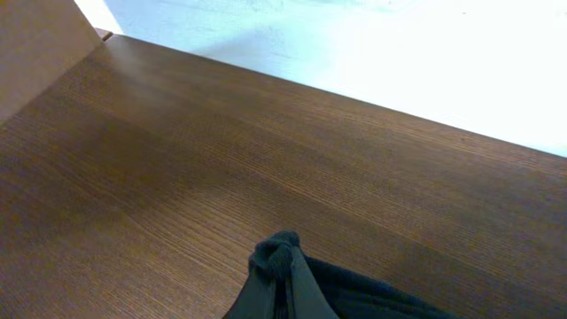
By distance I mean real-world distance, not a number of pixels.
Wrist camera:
### Say how far the point at 188,189 is from the point at 62,224.
about 5.6 inches

### The point at 102,195 is how far from the point at 326,201?
about 9.9 inches

### depth of the point at 62,224
about 12.2 inches

### Determine the distance from the point at 252,231 to the point at 88,260.
about 6.6 inches

